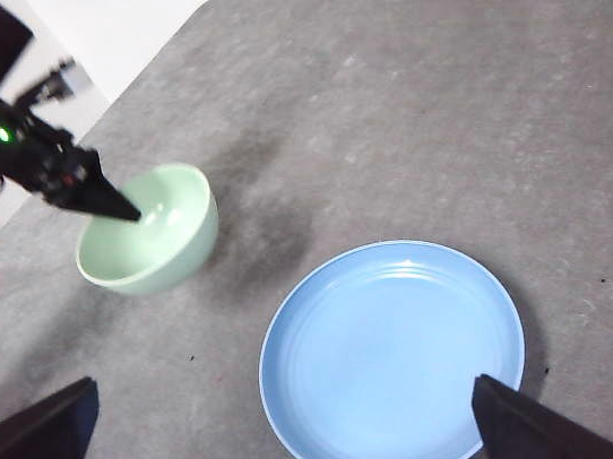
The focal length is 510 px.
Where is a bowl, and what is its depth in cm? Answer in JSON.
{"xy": [144, 257], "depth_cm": 49.9}
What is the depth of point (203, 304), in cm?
52.0
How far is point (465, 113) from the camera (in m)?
0.519
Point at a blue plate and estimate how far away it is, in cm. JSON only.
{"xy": [378, 347], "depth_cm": 40.5}
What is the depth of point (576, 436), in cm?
9.0
